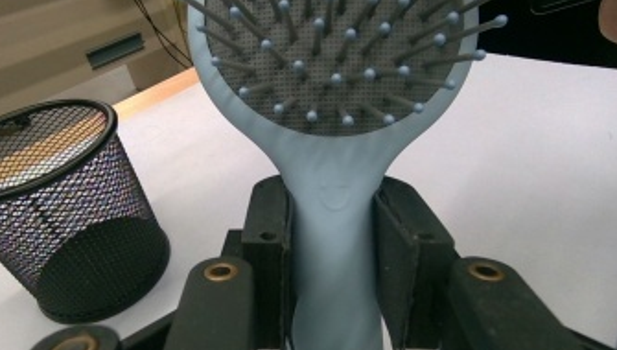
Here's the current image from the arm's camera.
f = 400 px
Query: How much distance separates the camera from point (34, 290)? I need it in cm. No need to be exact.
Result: Somewhere near 20 centimeters.
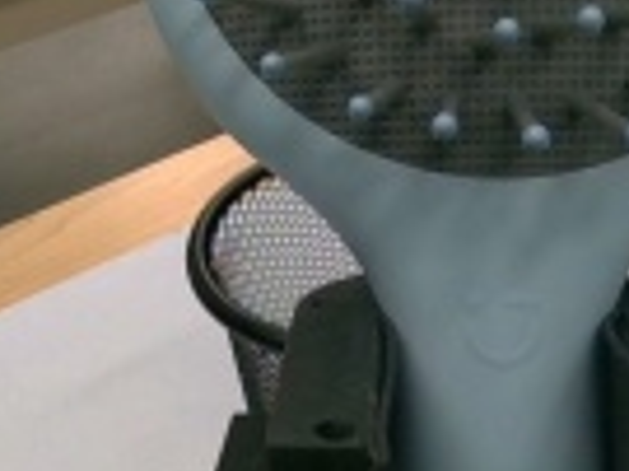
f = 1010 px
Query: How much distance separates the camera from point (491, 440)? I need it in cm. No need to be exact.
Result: Somewhere near 9 centimeters.
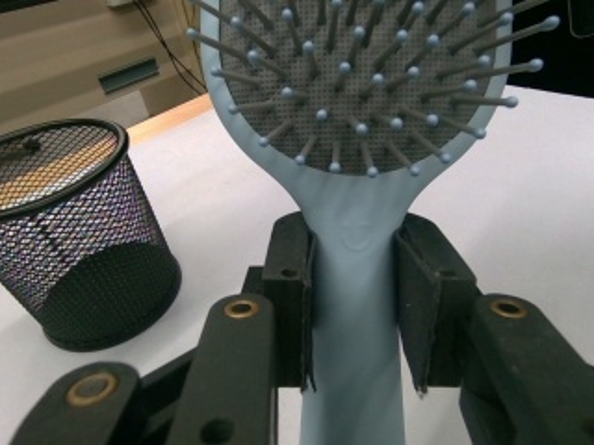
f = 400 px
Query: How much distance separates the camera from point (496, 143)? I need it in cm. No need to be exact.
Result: Somewhere near 33 centimeters.
